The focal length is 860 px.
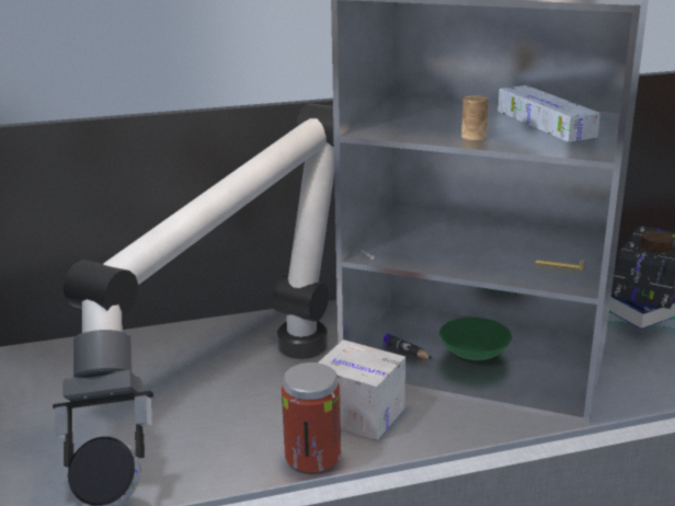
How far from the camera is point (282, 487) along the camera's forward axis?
117.7 cm

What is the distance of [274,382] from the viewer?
1.410 metres

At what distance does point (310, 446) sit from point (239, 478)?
0.111m

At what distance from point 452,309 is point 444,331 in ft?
0.386

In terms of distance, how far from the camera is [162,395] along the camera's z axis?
4.532 feet

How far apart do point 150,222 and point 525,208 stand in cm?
72.2

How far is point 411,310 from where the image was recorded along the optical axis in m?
1.609

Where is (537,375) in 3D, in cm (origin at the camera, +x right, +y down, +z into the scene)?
(32.6, 19.9, 139.8)

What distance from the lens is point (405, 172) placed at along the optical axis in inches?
59.71

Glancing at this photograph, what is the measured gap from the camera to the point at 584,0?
3.543 feet

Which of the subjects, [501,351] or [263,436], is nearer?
[263,436]

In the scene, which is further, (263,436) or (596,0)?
(263,436)

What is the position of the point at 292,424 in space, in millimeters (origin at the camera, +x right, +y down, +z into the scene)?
(-62, 233, 1171)

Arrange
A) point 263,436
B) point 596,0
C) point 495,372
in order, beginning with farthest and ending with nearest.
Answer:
point 495,372
point 263,436
point 596,0

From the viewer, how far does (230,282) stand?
1786 mm

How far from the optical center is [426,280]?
62.49 inches

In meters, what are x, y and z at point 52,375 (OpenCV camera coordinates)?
(-0.475, 0.203, 1.445)

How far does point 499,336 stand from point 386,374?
0.310m

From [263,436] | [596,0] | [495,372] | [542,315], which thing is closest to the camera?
[596,0]

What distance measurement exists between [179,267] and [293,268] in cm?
38.1

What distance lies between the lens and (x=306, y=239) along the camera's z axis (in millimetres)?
1436

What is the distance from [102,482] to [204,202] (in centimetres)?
42.0
